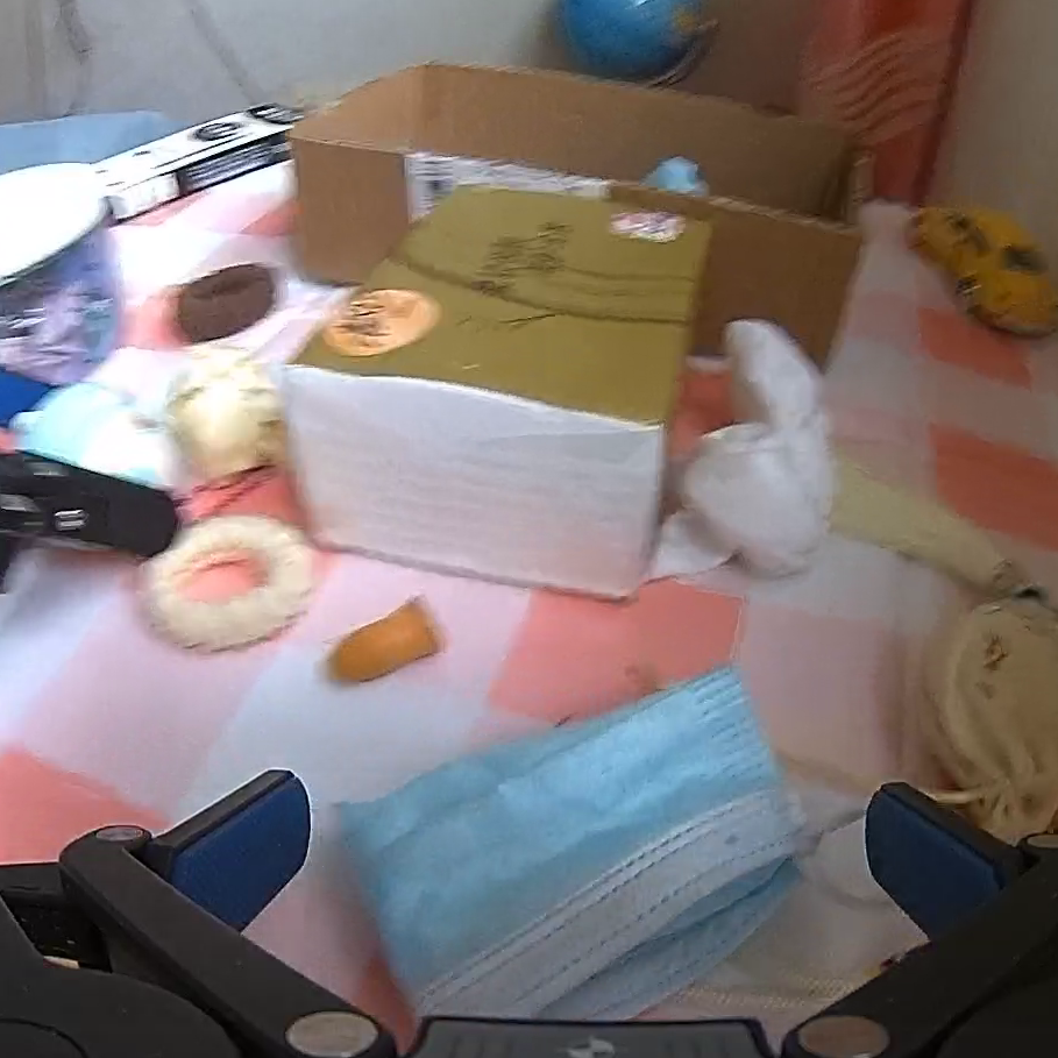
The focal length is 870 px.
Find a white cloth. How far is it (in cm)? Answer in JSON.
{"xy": [759, 482], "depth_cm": 22.6}
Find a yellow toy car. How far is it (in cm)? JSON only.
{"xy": [999, 271], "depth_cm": 36.9}
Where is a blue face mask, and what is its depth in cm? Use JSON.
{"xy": [577, 871], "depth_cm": 14.4}
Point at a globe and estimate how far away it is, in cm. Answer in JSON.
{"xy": [630, 8], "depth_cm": 92.2}
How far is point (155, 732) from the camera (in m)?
0.19
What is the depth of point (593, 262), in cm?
24.1
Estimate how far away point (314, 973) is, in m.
0.15
